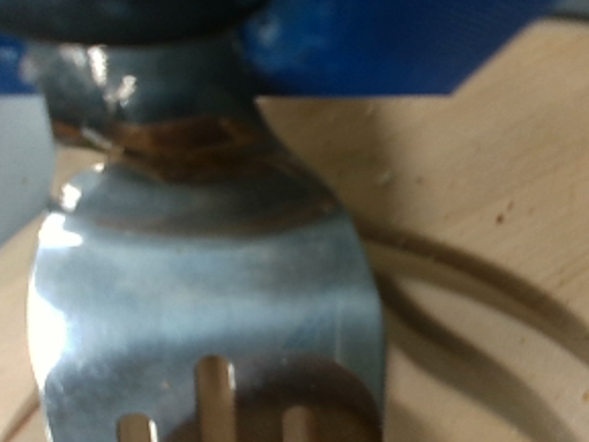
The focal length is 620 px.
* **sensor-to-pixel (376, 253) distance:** 11 cm
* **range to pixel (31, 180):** 13 cm
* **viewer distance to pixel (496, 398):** 10 cm
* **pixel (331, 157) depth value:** 11 cm
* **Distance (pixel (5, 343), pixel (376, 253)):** 7 cm
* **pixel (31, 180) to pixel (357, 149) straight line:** 7 cm
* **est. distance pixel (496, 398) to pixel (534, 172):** 4 cm
